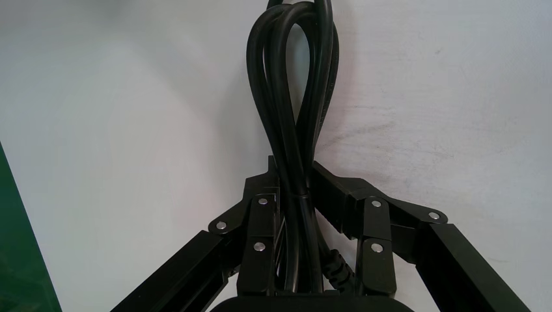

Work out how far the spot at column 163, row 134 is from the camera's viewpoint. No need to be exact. approximately 194 mm
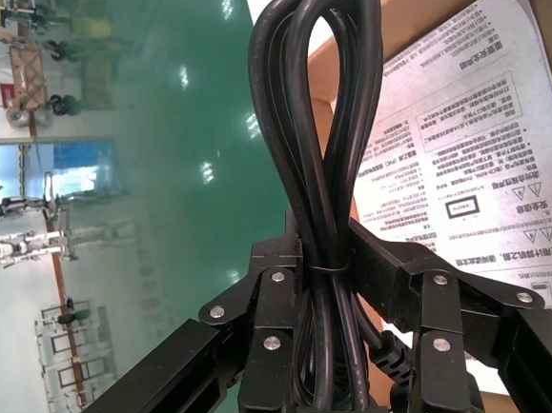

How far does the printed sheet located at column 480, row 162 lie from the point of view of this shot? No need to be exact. approximately 214 mm
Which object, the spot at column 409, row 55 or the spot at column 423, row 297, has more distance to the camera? the spot at column 409, row 55
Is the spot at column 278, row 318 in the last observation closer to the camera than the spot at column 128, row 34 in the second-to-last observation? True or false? true
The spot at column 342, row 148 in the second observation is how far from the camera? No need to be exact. approximately 137 mm
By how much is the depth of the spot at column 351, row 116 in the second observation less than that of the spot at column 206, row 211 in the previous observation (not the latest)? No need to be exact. 70 mm
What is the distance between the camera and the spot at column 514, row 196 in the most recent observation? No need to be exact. approximately 203 mm
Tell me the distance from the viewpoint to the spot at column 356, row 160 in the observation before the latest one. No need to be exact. approximately 156 mm
